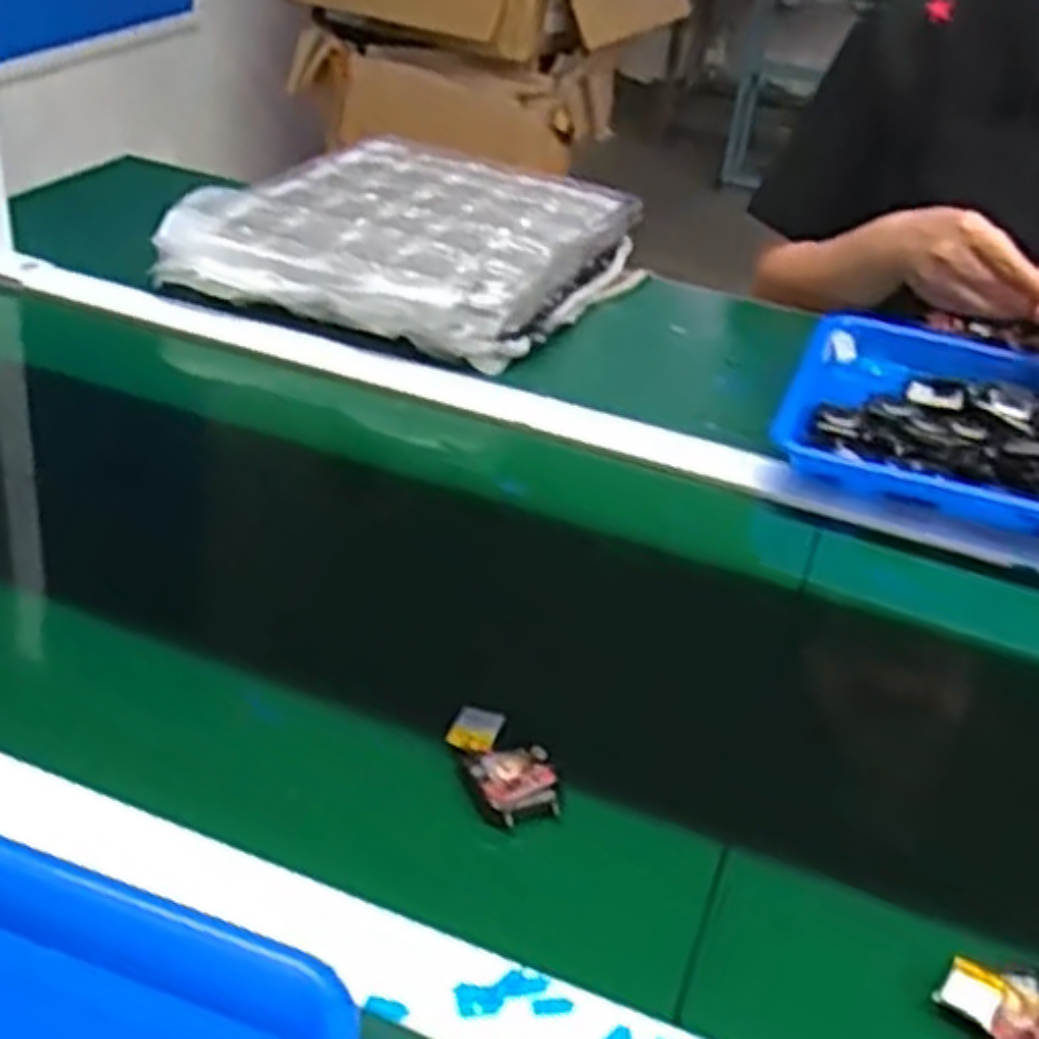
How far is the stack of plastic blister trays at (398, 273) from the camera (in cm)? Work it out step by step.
Opposite edges: (184, 195), (626, 292)
Physical size ≈ 37.3 cm
Size in the image = √((626 − 184)² + (292 − 195)²) = 453 px
Focal length ≈ 1200 px
Depth = focal length × physical size ÷ size in the image = 1200 × 37.3 ÷ 453 = 98.8 cm
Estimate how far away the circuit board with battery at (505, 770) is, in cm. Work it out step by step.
Opposite edges: (465, 706), (522, 819)
Physical size ≈ 5.5 cm
Size in the image = √((522 − 465)² + (819 − 706)²) = 127 px
Depth = focal length × physical size ÷ size in the image = 1200 × 5.5 ÷ 127 = 52.0 cm
